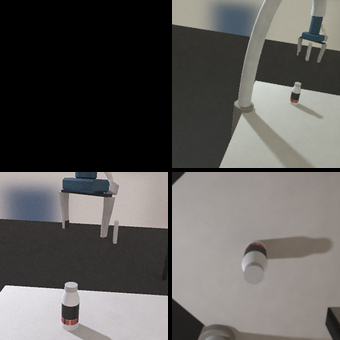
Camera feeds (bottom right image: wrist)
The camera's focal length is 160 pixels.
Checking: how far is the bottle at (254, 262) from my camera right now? 0.231 m
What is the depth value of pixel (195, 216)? 0.310 m
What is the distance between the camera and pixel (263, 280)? 0.355 m
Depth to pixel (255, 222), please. 0.310 m
